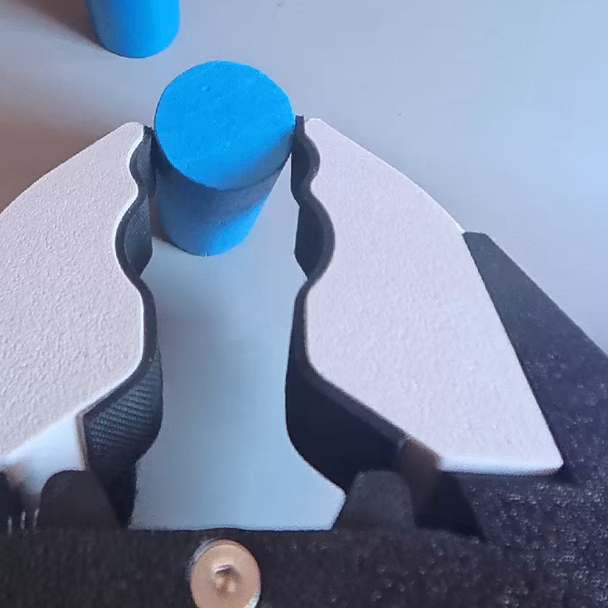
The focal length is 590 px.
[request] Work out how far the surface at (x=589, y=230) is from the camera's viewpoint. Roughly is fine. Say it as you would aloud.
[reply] twenty centimetres
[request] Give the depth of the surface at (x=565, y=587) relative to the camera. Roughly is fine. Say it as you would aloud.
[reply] six centimetres
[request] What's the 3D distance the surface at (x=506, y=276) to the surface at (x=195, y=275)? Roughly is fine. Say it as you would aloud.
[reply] ten centimetres
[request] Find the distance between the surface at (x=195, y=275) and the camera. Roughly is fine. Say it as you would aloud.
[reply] seventeen centimetres
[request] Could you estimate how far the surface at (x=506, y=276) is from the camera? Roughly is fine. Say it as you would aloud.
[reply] nine centimetres
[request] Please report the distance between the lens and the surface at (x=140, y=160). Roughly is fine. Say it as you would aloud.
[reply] eleven centimetres
